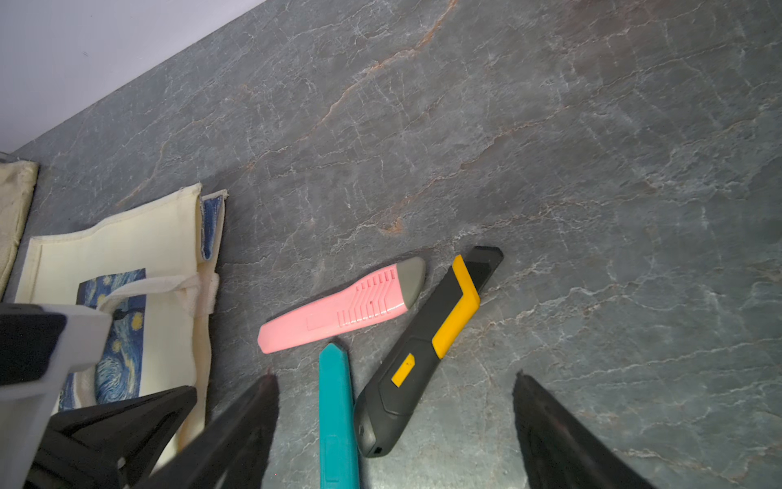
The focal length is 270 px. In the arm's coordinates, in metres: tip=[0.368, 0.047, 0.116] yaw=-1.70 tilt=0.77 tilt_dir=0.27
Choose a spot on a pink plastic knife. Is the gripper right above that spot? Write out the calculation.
Pink plastic knife: pixel (339, 309)
Going straight down, the gripper lands at: (442, 355)
Gap right in the picture ≈ -0.078 m
Gap up in the picture ≈ 0.026 m
Picture right, in the arm's axes = (cos(yaw), sin(yaw)) = (cos(-1.70), sin(-1.70)) = (-0.129, -0.992)
Picture up, in the arm's axes = (-sin(yaw), cos(yaw)) = (0.992, -0.129)
Move = gap right × picture right + gap up × picture up = -0.078 × (-0.129, -0.992) + 0.026 × (0.992, -0.129) = (0.036, 0.074) m
New position = tip + move = (0.368, 0.047) + (0.036, 0.074) = (0.404, 0.121) m
Length of the move = √(0.036² + 0.074²) = 0.082 m
Lined up (within 0.02 m)? 0.082 ≥ 0.02, so no
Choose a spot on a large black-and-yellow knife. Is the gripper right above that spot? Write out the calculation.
Large black-and-yellow knife: pixel (420, 360)
Going straight down, the gripper lands at: (442, 355)
Gap right in the picture ≈ -0.014 m
Gap up in the picture ≈ -0.003 m
Picture right, in the arm's axes = (cos(yaw), sin(yaw)) = (cos(-1.70), sin(-1.70)) = (-0.129, -0.992)
Picture up, in the arm's axes = (-sin(yaw), cos(yaw)) = (0.992, -0.129)
Move = gap right × picture right + gap up × picture up = -0.014 × (-0.129, -0.992) + (-0.003) × (0.992, -0.129) = (-0.001, 0.014) m
New position = tip + move = (0.368, 0.047) + (-0.001, 0.014) = (0.367, 0.061) m
Length of the move = √((-0.001)² + 0.014²) = 0.014 m
Lined up (within 0.02 m)? 0.014 < 0.02, so yes
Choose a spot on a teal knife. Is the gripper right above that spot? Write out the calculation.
Teal knife: pixel (335, 407)
Going straight down, the gripper lands at: (442, 355)
Gap right in the picture ≈ -0.078 m
Gap up in the picture ≈ -0.037 m
Picture right, in the arm's axes = (cos(yaw), sin(yaw)) = (cos(-1.70), sin(-1.70)) = (-0.129, -0.992)
Picture up, in the arm's axes = (-sin(yaw), cos(yaw)) = (0.992, -0.129)
Move = gap right × picture right + gap up × picture up = -0.078 × (-0.129, -0.992) + (-0.037) × (0.992, -0.129) = (-0.027, 0.082) m
New position = tip + move = (0.368, 0.047) + (-0.027, 0.082) = (0.341, 0.129) m
Length of the move = √((-0.027)² + 0.082²) = 0.086 m
Lined up (within 0.02 m)? 0.086 ≥ 0.02, so no
